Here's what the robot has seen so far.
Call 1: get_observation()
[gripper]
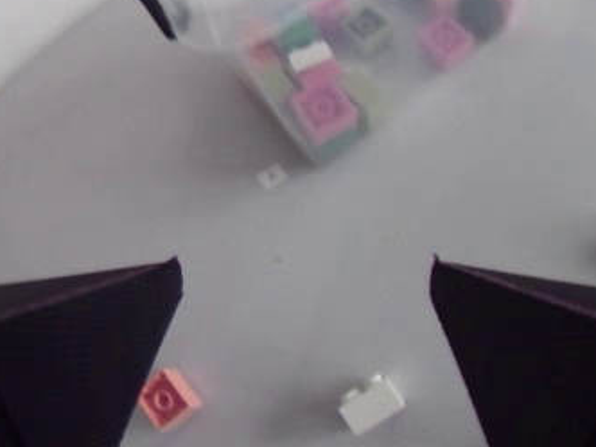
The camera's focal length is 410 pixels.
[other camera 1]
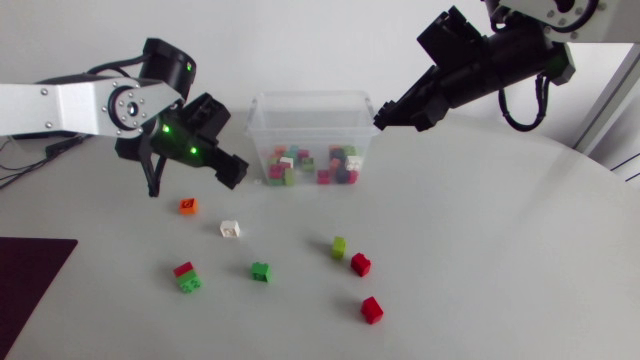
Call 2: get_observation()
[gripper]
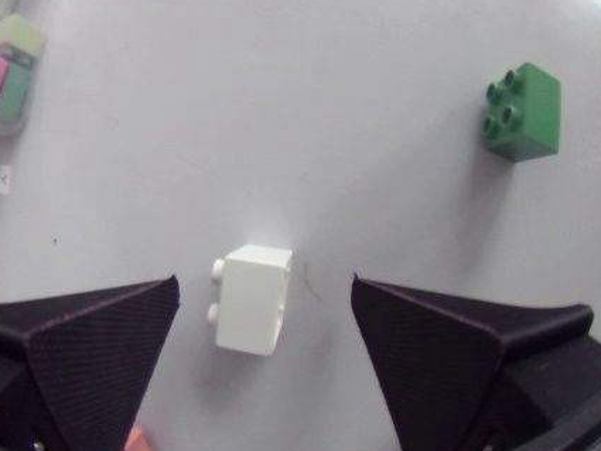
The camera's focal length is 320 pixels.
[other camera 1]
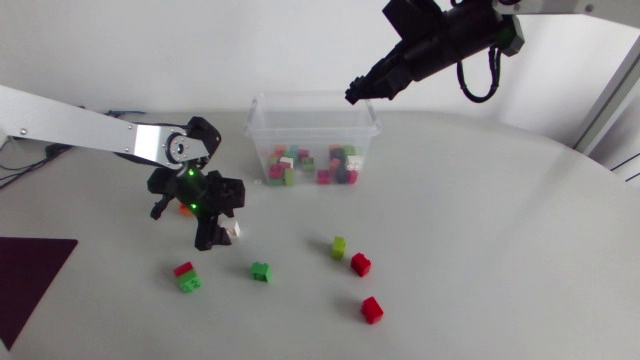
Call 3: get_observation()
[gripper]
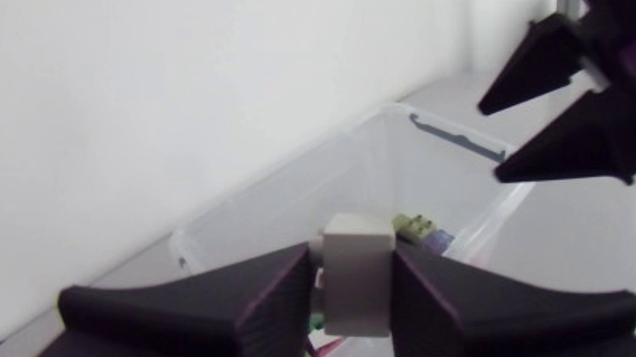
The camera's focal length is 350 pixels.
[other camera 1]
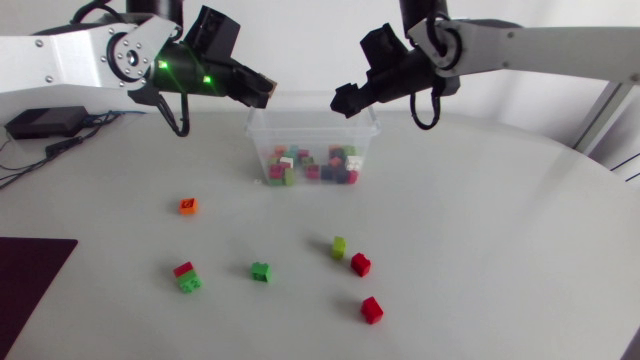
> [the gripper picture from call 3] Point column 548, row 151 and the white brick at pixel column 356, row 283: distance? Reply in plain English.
Approximately 15 cm.
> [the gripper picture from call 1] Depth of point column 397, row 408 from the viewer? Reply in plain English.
It's about 20 cm away.
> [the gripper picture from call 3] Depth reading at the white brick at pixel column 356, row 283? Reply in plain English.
9 cm.
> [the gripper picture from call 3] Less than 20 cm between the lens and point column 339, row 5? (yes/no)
no
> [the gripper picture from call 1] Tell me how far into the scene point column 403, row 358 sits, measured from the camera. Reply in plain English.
24 cm, roughly.
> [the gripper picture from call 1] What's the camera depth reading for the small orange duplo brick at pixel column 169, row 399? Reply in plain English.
That's 24 cm.
